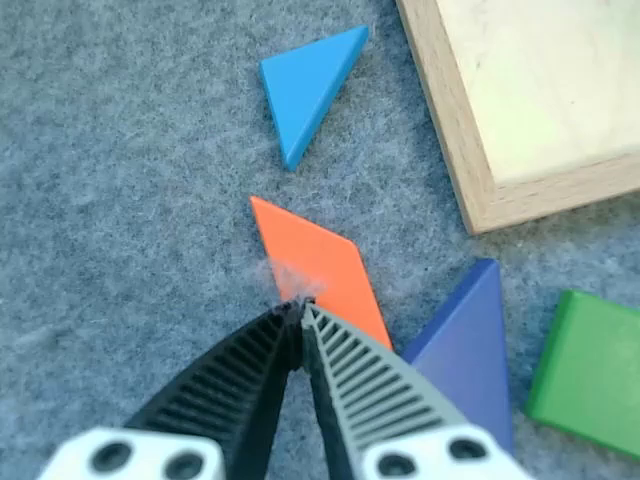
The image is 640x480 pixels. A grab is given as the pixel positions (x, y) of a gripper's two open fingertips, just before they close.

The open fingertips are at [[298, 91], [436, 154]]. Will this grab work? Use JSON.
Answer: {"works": false, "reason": "finger_hits_object"}

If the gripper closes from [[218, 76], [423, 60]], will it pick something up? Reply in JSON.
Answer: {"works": false, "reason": "blocked"}

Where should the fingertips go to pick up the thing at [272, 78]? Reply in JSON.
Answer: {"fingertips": [[238, 58], [365, 124]]}

